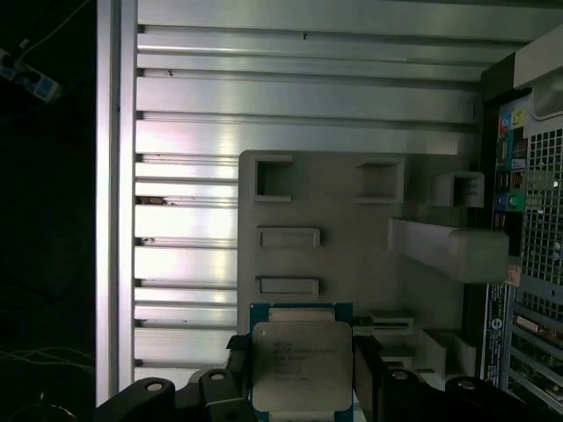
Could you tell me how far apart the point at <215, 253> and the point at <346, 144> really are (centimeters)?
Answer: 16.0 centimetres
The point at <346, 144> is how far from the camera (centimeters)?
Answer: That's 32.6 centimetres.
Distance from camera: which is greater, the point at <288, 353> or the point at <228, 196>?
Answer: I'd go with the point at <228, 196>.
From this vantage point, how far off is the point at <189, 68> (centimeters)?
Answer: Looks like 32.1 centimetres.
